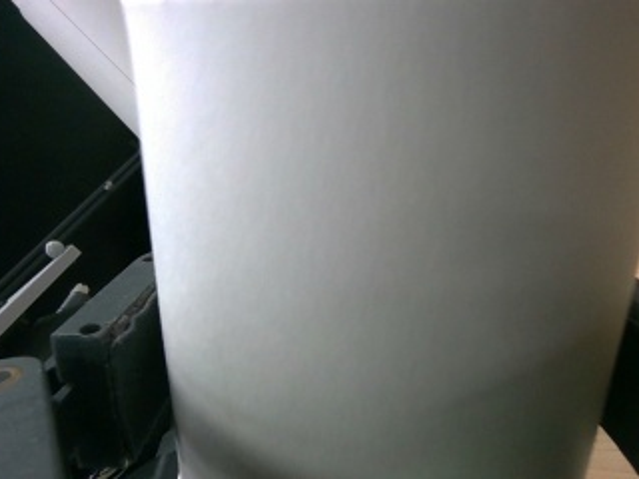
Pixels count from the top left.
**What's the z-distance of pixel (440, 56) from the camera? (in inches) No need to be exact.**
Roughly 2 inches

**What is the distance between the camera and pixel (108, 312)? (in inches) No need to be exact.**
Roughly 3 inches

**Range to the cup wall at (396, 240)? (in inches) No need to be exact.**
Roughly 2 inches

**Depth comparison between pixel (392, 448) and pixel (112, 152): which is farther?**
Pixel (112, 152)

